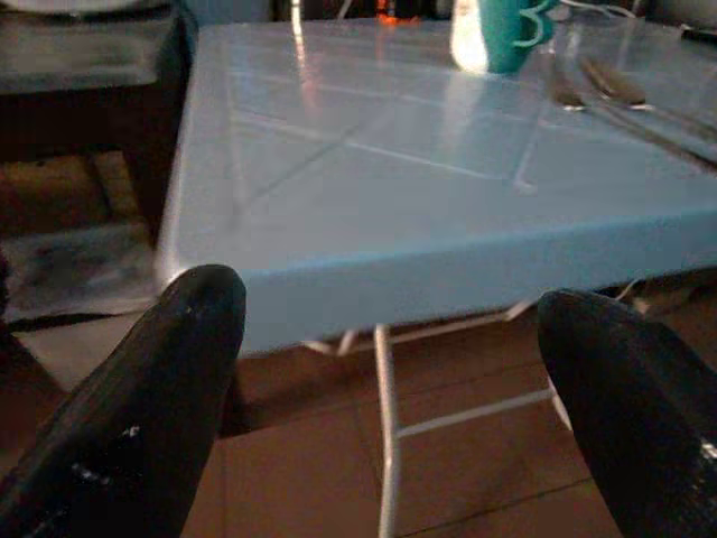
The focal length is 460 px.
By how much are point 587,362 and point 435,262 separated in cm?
10.2

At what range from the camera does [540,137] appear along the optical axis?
0.28 m

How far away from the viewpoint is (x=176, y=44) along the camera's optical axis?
66.6 cm

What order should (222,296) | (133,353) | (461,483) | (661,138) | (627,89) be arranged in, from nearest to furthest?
(133,353)
(222,296)
(661,138)
(627,89)
(461,483)

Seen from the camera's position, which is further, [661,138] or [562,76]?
[562,76]

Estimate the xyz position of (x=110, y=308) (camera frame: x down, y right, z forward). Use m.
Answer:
(0.080, -0.484, 0.866)

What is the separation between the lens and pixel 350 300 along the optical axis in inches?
7.07

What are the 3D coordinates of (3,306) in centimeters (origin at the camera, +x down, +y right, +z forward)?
(7.5, -67.9, 85.3)

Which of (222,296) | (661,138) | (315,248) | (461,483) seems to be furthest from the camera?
(461,483)

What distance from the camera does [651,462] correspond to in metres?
0.06

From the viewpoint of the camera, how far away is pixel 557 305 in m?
0.10

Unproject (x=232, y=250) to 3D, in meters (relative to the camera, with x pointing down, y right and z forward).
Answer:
(-0.006, -0.050, 0.175)

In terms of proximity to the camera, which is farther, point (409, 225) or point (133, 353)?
point (409, 225)

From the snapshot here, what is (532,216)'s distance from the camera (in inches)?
7.71

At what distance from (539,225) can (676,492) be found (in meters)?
0.14

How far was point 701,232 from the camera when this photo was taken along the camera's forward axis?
216 mm

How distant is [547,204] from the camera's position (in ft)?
0.68

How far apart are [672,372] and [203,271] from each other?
3.28 inches

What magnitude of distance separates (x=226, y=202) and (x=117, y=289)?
0.80 metres

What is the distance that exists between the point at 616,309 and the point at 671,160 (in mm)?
221

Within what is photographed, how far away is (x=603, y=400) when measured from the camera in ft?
0.25

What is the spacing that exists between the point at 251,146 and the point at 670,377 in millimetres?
244

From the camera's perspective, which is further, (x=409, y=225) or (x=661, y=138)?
(x=661, y=138)
